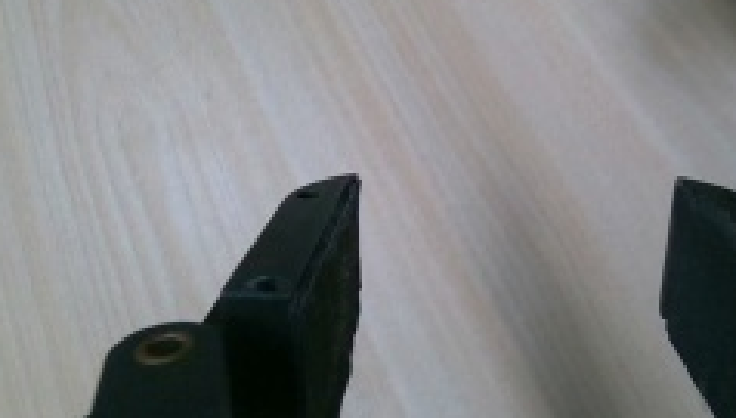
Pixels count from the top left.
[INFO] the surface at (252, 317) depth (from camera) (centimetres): 7.2
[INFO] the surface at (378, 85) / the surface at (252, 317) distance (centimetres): 11.4
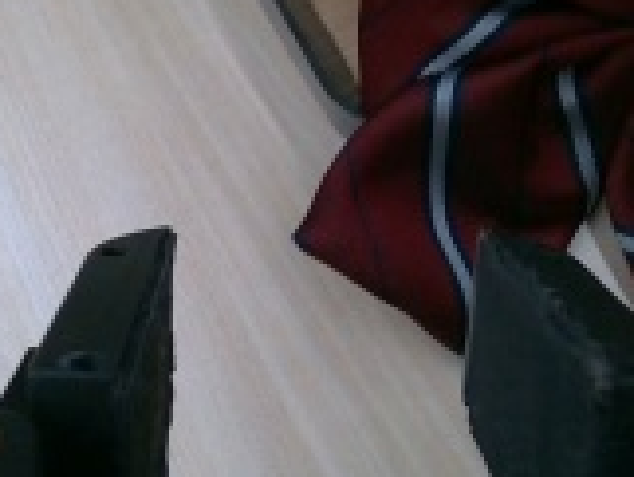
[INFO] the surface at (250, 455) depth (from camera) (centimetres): 21.1
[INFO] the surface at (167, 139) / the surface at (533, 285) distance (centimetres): 15.5
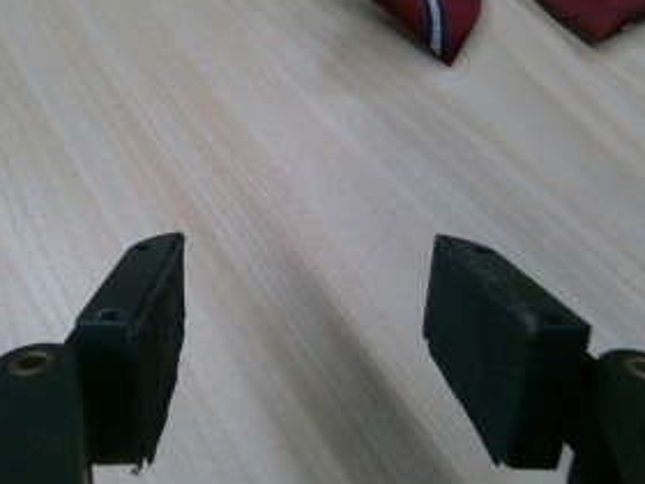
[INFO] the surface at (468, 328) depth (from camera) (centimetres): 8.7
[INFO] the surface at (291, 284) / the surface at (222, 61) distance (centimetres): 9.1
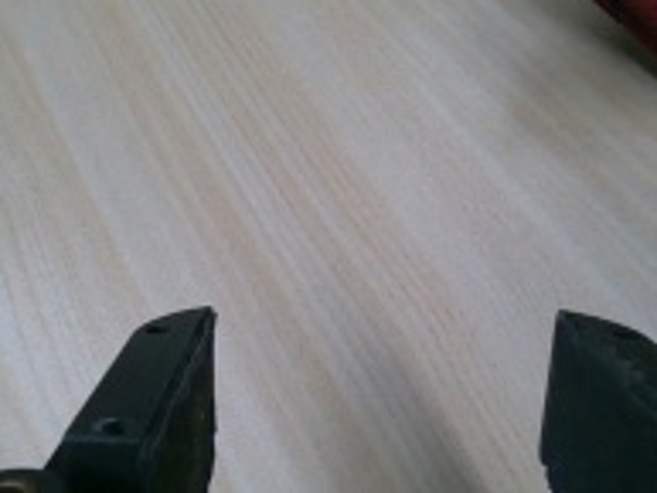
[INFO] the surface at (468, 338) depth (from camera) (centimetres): 15.1
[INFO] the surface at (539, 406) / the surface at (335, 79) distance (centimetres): 9.2
